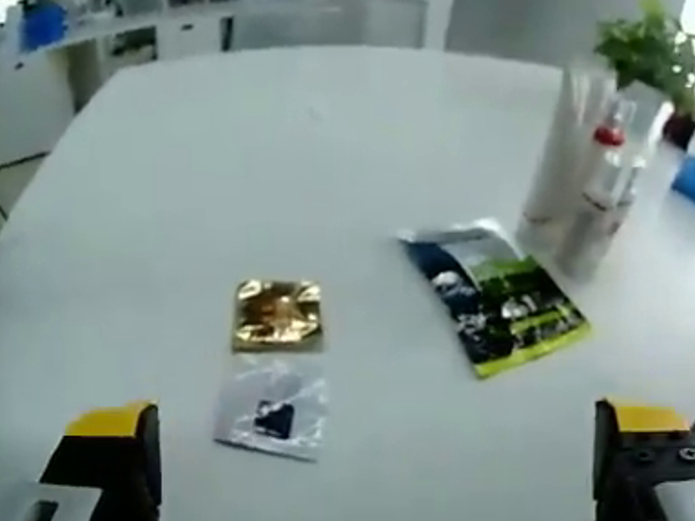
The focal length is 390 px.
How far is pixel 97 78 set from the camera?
234.6 centimetres

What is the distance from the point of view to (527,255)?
333 mm

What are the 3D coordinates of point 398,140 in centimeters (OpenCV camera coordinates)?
(7.0, -16.5, 51.0)

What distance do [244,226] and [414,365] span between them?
199mm

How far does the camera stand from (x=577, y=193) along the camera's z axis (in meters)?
0.289

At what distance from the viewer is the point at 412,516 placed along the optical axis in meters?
0.172

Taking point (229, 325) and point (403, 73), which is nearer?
point (229, 325)

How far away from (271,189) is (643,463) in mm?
386

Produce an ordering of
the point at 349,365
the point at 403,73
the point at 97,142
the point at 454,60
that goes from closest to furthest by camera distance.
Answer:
1. the point at 349,365
2. the point at 97,142
3. the point at 403,73
4. the point at 454,60

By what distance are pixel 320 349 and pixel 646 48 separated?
103.8 centimetres

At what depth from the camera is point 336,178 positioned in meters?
0.419

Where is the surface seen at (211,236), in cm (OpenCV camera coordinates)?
(-12.3, -2.0, 33.4)

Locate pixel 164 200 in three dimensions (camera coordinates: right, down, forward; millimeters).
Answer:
(-194, -61, 371)

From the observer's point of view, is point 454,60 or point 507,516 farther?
point 454,60

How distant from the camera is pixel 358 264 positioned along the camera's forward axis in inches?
12.53

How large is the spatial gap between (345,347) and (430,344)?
60 millimetres

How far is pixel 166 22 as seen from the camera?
1722 mm

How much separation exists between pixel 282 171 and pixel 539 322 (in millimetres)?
309

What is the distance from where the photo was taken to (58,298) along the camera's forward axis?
26.1 centimetres

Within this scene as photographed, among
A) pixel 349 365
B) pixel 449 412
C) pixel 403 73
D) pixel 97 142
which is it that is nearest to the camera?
pixel 449 412

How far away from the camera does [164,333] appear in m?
0.252

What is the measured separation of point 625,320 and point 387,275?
224mm

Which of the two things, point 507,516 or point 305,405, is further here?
point 305,405
